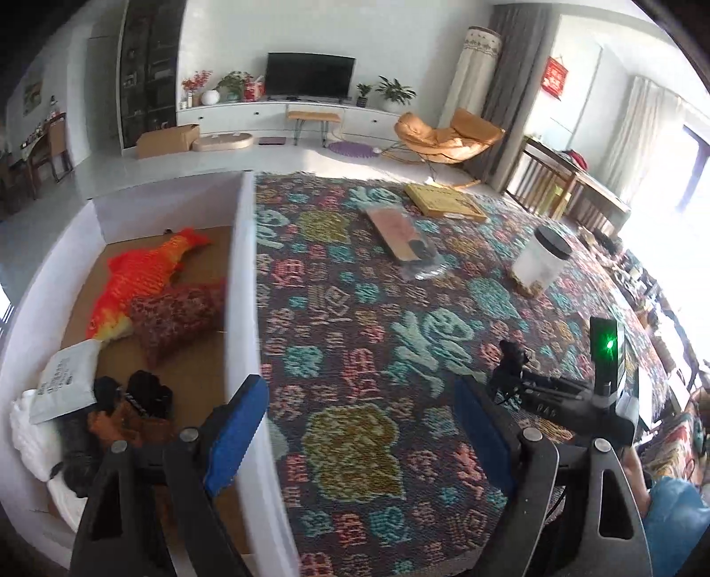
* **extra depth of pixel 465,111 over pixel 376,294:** 1.7 m
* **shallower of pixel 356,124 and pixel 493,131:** pixel 493,131
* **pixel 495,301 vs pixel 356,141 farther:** pixel 356,141
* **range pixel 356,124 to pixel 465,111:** 1.1 m
